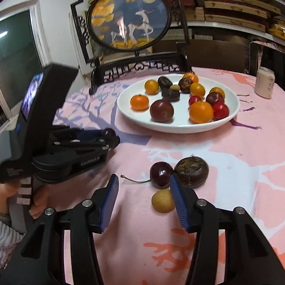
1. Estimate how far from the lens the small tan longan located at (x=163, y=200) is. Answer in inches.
That's 4.8 in.
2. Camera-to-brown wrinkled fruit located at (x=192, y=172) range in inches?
Around 5.3 in.
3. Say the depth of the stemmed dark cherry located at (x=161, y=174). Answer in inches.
Roughly 5.5 in.
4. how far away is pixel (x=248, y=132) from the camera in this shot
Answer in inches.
I'd say 7.2 in.
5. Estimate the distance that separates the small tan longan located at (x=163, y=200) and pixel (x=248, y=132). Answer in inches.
I get 7.6 in.
